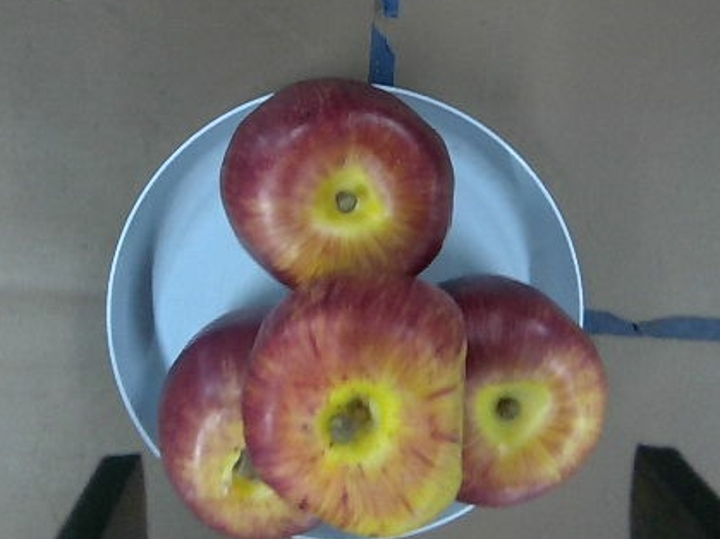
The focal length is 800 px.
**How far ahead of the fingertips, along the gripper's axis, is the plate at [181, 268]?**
Estimated 6.3 inches.

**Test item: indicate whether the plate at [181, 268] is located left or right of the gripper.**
Hmm, left.

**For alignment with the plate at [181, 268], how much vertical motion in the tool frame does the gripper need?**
0.3 inches up in the tool frame.

